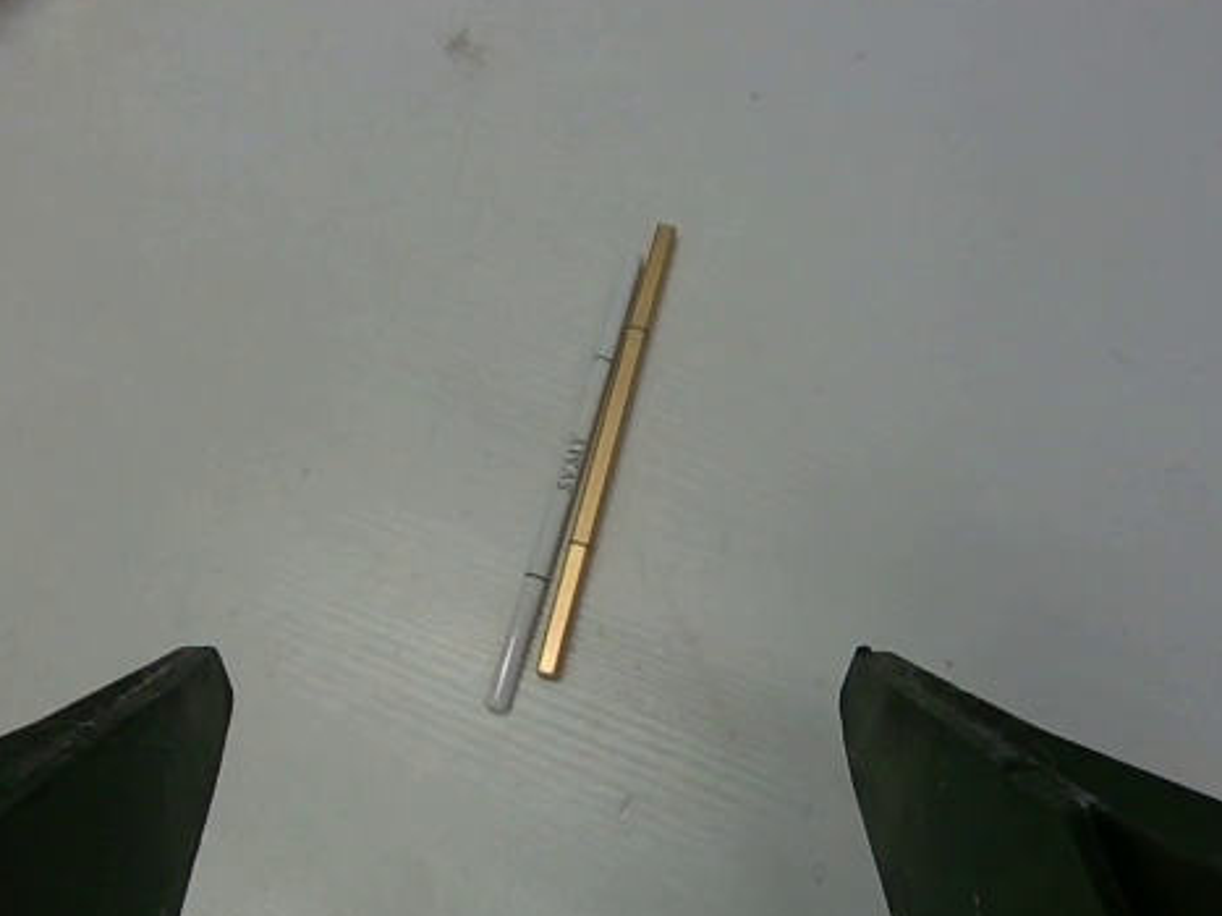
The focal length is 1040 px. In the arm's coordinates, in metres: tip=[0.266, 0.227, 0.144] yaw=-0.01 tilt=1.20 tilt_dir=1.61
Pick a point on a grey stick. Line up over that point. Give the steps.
Grey stick: pixel (550, 548)
Going straight down, the gripper lands at: (597, 776)
Offset right in the image ~ -0.013 m
Offset up in the image ~ 0.066 m
Image right, in the arm's axes = (cos(yaw), sin(yaw)) = (cos(-0.01), sin(-0.01)) = (1.000, -0.010)
Image up, in the arm's axes = (-sin(yaw), cos(yaw)) = (0.010, 1.000)
Move = offset right * image right + offset up * image up = -0.013 * (1.000, -0.010) + 0.066 * (0.010, 1.000) = (-0.012, 0.066) m
Target = tip + move = (0.266, 0.227) + (-0.012, 0.066) = (0.254, 0.293) m
Length of the move = sqrt((-0.012)**2 + 0.066**2) = 0.067 m
Lined up already (within 0.02 m)? 0.067 >= 0.02, so no
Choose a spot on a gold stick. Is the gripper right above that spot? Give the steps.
Gold stick: pixel (603, 454)
Going straight down, the gripper lands at: (597, 776)
Offset right in the image ~ 0.004 m
Offset up in the image ~ 0.094 m
Image right, in the arm's axes = (cos(yaw), sin(yaw)) = (cos(-0.01), sin(-0.01)) = (1.000, -0.010)
Image up, in the arm's axes = (-sin(yaw), cos(yaw)) = (0.010, 1.000)
Move = offset right * image right + offset up * image up = 0.004 * (1.000, -0.010) + 0.094 * (0.010, 1.000) = (0.005, 0.094) m
Target = tip + move = (0.266, 0.227) + (0.005, 0.094) = (0.271, 0.321) m
Length of the move = sqrt(0.005**2 + 0.094**2) = 0.094 m
Lined up (within 0.02 m)? 0.094 >= 0.02, so no
